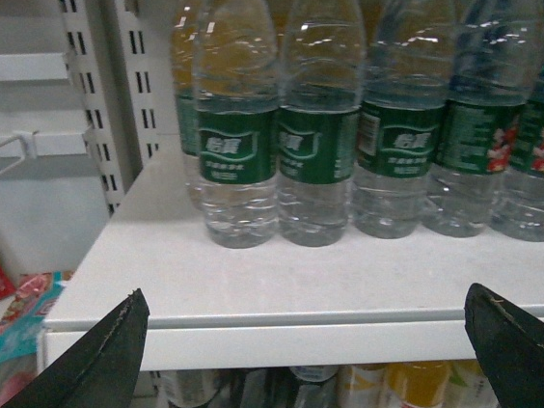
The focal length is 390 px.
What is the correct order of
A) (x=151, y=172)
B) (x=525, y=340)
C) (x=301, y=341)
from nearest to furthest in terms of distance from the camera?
(x=525, y=340)
(x=301, y=341)
(x=151, y=172)

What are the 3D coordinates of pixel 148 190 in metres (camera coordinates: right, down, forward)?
(-0.141, -0.015, 0.441)

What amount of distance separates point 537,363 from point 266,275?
23.3cm

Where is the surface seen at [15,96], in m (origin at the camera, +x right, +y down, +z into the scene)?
(-0.336, -0.141, 0.509)

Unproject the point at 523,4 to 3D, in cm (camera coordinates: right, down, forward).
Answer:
(17.3, -13.8, 27.3)

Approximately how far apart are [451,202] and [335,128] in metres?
0.13

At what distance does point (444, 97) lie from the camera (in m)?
0.30

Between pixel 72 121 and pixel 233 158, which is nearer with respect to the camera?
pixel 233 158

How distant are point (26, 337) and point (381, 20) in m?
0.56

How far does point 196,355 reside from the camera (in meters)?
0.26

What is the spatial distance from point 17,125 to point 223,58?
15.91 inches

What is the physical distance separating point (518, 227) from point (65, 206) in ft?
1.94

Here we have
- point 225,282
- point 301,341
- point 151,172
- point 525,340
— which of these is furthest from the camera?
point 151,172

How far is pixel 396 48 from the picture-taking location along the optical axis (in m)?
0.28

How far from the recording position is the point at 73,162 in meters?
0.56

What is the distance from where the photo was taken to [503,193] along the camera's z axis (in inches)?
13.29

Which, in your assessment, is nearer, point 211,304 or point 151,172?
point 211,304

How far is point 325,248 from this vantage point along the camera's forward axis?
1.094 feet

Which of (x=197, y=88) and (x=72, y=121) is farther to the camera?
(x=72, y=121)

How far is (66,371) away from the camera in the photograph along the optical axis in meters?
0.07

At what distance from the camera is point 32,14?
0.47 m

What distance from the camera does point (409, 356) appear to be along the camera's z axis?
269mm

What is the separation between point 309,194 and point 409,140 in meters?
0.09
